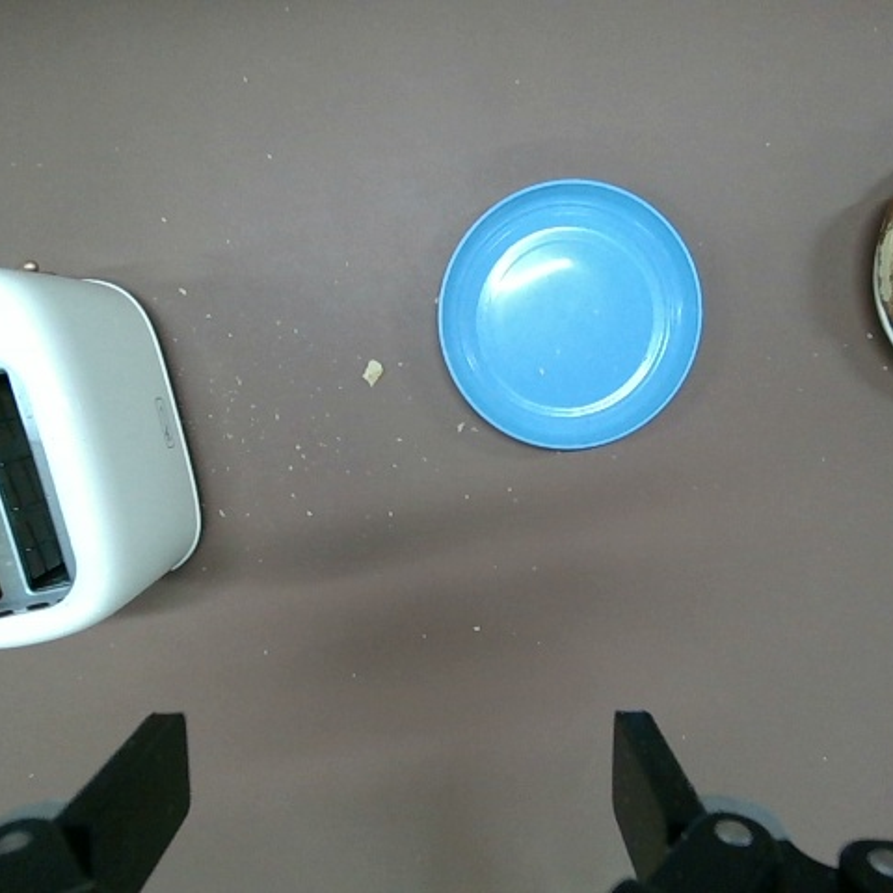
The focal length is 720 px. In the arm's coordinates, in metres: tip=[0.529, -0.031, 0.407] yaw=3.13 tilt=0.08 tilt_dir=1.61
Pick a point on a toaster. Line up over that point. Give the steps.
Toaster: at (39, 363)
Where the gripper would land: (433, 443)
Offset right in the image: about -0.216 m
Offset up in the image: about 0.077 m
Image right, in the arm's axes = (cos(yaw), sin(yaw)) = (cos(3.13), sin(3.13)) = (-1.000, 0.012)
Image up, in the arm's axes = (-sin(yaw), cos(yaw)) = (-0.012, -1.000)
Move = offset right * image right + offset up * image up = -0.216 * (-1.000, 0.012) + 0.077 * (-0.012, -1.000) = (0.215, -0.080) m
Target = tip + move = (0.529, -0.031) + (0.215, -0.080) = (0.744, -0.111) m
Length of the move = sqrt(0.215^2 + (-0.080)^2) = 0.229 m
Lined up before moving (within 0.02 m)? 0.229 >= 0.02, so no
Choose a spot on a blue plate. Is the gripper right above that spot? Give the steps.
Blue plate: at (573, 298)
Where the gripper would land: (433, 443)
Offset right in the image: about 0.110 m
Offset up in the image: about 0.110 m
Image right, in the arm's axes = (cos(yaw), sin(yaw)) = (cos(3.13), sin(3.13)) = (-1.000, 0.012)
Image up, in the arm's axes = (-sin(yaw), cos(yaw)) = (-0.012, -1.000)
Move = offset right * image right + offset up * image up = 0.110 * (-1.000, 0.012) + 0.110 * (-0.012, -1.000) = (-0.111, -0.109) m
Target = tip + move = (0.529, -0.031) + (-0.111, -0.109) = (0.418, -0.140) m
Length of the move = sqrt((-0.111)^2 + (-0.109)^2) = 0.156 m
Lined up (within 0.02 m)? 0.156 >= 0.02, so no
